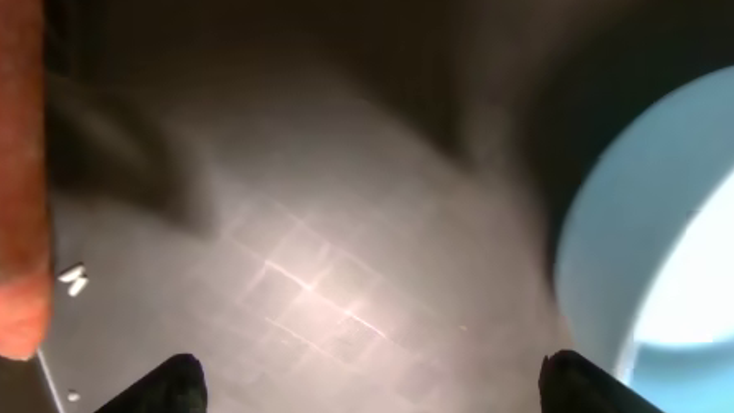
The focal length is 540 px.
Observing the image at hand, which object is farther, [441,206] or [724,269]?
[724,269]

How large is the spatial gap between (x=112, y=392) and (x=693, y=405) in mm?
162

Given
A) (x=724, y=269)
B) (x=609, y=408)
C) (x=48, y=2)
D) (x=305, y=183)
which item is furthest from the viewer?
(x=724, y=269)

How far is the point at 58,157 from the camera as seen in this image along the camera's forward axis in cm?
11.0

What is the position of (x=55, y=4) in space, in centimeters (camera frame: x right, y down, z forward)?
(-5.8, -3.8, 9.9)

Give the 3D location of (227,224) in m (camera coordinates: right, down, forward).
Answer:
(-0.032, 0.004, 0.123)

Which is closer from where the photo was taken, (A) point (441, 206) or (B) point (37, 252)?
(B) point (37, 252)

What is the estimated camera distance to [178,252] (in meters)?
0.124

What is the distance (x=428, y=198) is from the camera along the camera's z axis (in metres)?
0.130

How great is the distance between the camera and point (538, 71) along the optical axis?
0.403 feet

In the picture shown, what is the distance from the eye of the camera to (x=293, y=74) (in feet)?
0.369

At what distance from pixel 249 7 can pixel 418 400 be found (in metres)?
0.114

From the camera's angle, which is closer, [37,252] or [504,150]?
[37,252]

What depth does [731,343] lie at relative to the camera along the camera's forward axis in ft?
0.540

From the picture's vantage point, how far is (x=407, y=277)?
0.452ft

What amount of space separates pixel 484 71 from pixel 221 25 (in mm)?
58

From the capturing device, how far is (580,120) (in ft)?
0.425

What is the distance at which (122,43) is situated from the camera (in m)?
0.104

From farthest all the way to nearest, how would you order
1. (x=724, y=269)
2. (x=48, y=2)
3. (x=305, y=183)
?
(x=724, y=269) > (x=305, y=183) > (x=48, y=2)

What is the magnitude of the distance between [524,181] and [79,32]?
103 millimetres

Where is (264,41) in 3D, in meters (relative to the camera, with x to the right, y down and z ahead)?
(-0.021, -0.034, 0.109)

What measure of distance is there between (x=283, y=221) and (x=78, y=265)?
0.046 meters

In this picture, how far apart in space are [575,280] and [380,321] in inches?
1.96
